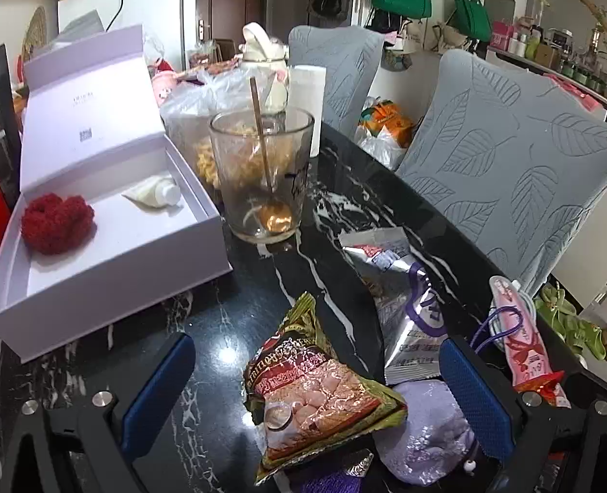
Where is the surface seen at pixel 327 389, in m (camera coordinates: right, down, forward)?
(0.011, 0.067, 0.128)

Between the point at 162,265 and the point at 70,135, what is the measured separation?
0.935ft

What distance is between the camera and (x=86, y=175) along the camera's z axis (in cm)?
30.2

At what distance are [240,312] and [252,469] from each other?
11.6 cm

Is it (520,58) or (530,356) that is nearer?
(530,356)

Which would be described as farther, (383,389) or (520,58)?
(520,58)

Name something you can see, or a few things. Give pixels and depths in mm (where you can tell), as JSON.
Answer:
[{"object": "black marbled desk", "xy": [267, 280], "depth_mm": 245}, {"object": "lilac drawstring pouch", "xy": [427, 430], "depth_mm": 125}, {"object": "red knitted ball", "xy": [56, 222]}, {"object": "green-edged snack packet", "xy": [315, 386], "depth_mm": 129}, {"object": "small white tube", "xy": [153, 195], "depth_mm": 298}, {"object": "open lilac box", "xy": [122, 261], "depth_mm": 181}]

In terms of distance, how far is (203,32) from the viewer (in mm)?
2846

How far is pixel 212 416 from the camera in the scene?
158mm

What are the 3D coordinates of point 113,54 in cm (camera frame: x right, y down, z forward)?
(-33.1, -32.8, 35.2)

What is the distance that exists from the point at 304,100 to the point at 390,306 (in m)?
0.293

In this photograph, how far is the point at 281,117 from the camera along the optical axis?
26.3 centimetres

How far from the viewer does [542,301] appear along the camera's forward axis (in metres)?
1.063

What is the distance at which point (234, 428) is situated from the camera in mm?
153

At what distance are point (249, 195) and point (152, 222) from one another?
0.436 feet

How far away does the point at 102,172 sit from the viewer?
31.5 cm

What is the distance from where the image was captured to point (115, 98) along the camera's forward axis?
33.3 centimetres

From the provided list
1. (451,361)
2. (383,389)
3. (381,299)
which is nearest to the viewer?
(451,361)
